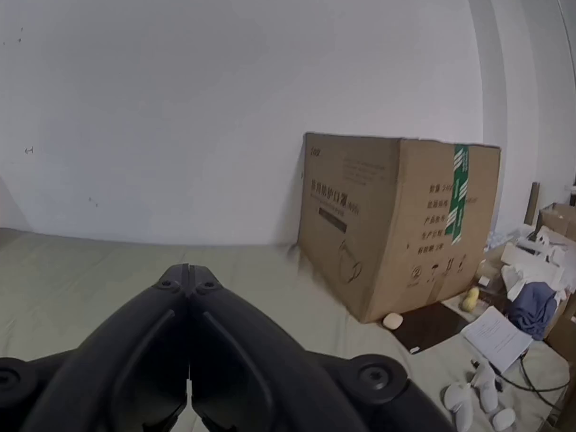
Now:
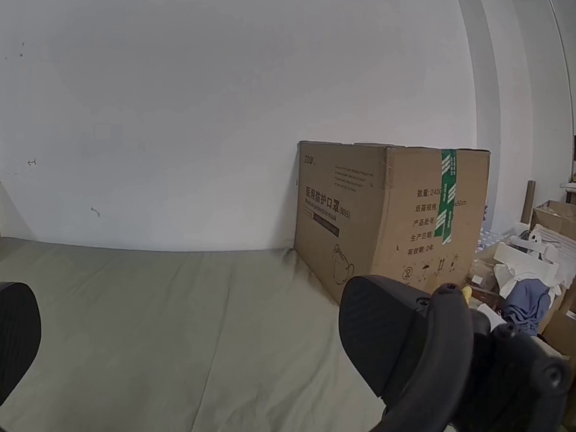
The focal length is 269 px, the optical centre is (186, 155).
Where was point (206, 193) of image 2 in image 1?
[208, 185]
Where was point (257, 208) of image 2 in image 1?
[260, 201]
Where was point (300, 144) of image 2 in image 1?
[306, 135]
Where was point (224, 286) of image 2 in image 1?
[226, 282]
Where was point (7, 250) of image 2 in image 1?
[2, 241]
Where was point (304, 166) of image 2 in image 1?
[310, 159]
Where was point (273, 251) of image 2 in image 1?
[277, 246]
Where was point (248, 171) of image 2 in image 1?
[252, 163]
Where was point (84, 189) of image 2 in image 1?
[82, 178]
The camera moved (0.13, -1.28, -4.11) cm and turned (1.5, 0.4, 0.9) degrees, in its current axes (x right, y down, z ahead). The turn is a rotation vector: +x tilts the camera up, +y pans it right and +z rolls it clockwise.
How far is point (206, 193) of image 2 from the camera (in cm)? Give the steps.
In image 1: (208, 185)
Lens distortion: small
With the camera's turn undone = (208, 185) rotated by (-1.5, -0.4, -0.9) degrees = (207, 192)
Shift in x = 207 − 206 = 1 px, too small to triangulate
Estimated depth ≈ 117.2 cm
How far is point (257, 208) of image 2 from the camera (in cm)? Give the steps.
In image 1: (260, 201)
Lens distortion: small
With the camera's turn undone = (260, 201) rotated by (-1.5, -0.4, -0.9) degrees = (259, 207)
Shift in x = 259 − 257 = 2 px, too small to triangulate
Estimated depth ≈ 117.1 cm
